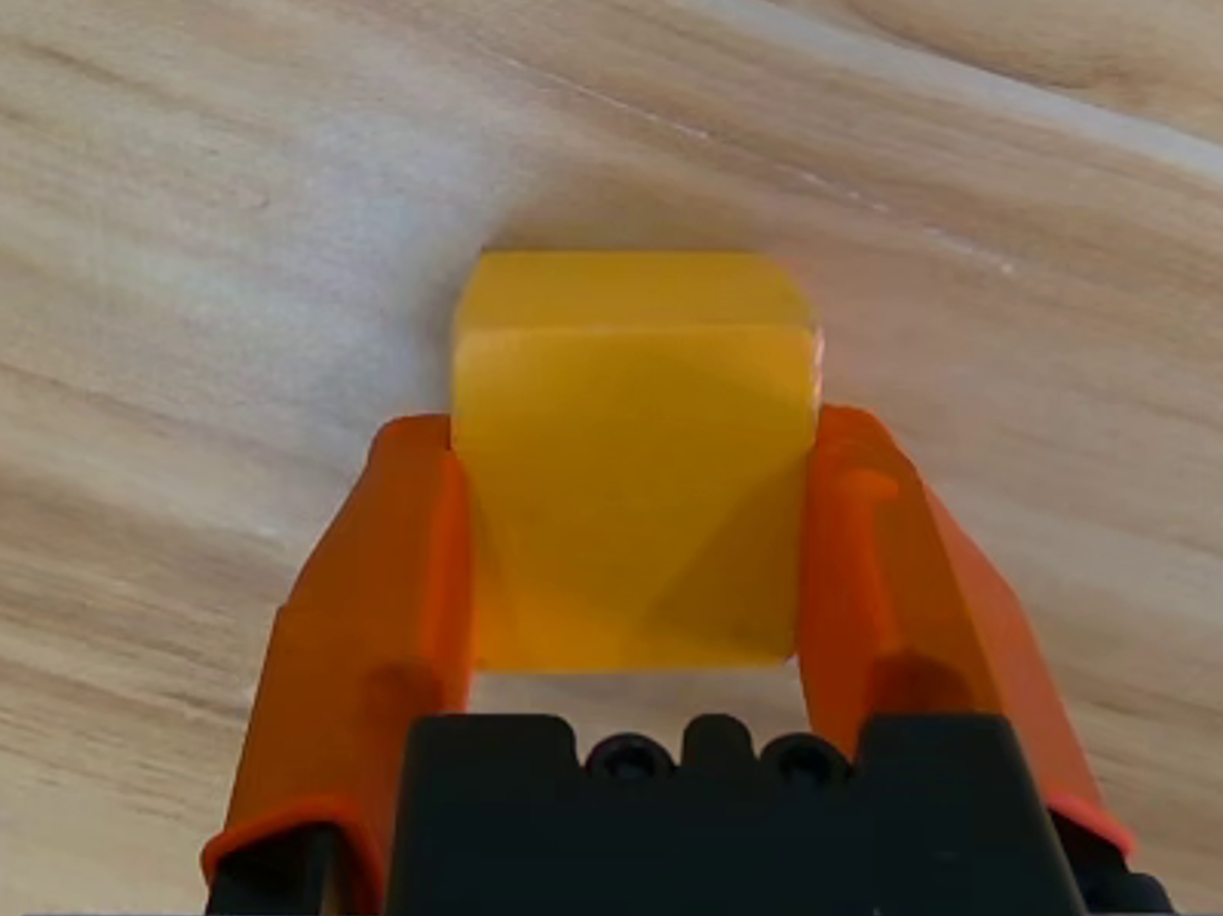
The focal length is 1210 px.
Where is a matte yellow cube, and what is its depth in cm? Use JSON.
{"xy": [636, 390], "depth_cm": 12.9}
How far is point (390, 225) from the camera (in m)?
0.16
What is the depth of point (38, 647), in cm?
17.8
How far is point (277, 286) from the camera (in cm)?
16.2
